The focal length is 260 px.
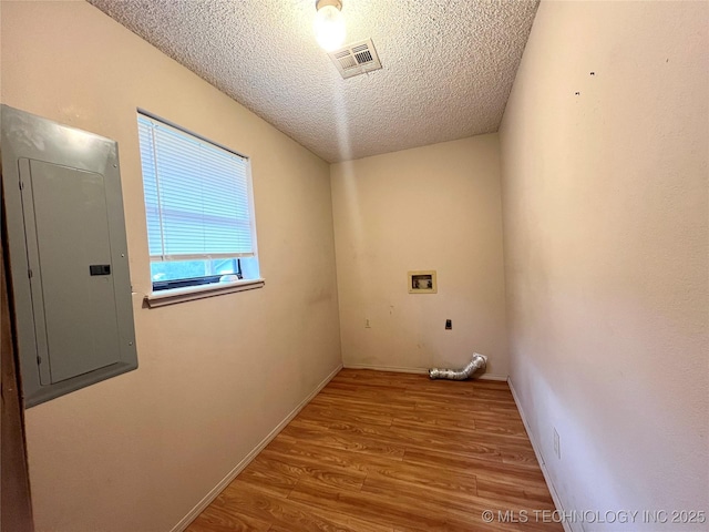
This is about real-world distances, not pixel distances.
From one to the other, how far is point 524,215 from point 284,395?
2309 millimetres

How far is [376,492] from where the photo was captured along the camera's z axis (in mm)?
1526

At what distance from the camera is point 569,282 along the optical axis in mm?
1106

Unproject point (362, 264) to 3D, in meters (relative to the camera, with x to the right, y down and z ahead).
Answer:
(0.10, -0.02, 3.28)

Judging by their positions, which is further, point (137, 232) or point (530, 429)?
point (530, 429)

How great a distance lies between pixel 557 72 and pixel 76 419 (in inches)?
94.0

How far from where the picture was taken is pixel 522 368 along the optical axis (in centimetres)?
207

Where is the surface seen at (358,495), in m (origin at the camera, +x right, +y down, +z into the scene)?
(0.02, 1.32, 1.51)

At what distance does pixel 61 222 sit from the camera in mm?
1005

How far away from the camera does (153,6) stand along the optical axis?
117 centimetres

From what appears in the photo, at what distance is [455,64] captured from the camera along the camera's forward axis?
1661 mm

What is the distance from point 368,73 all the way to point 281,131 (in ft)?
3.36

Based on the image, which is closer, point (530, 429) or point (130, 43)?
point (130, 43)

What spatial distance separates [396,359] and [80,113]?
10.5 feet

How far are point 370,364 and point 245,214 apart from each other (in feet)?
7.65

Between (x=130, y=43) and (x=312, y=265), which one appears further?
(x=312, y=265)

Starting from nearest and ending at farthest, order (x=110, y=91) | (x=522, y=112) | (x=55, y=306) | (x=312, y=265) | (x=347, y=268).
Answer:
1. (x=55, y=306)
2. (x=110, y=91)
3. (x=522, y=112)
4. (x=312, y=265)
5. (x=347, y=268)

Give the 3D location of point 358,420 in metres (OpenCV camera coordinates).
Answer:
(0.03, 1.31, 2.24)

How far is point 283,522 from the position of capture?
4.53 feet

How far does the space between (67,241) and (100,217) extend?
15cm

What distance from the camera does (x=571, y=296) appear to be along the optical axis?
110 centimetres

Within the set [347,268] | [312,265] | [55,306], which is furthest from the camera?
[347,268]

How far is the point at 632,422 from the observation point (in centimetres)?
73
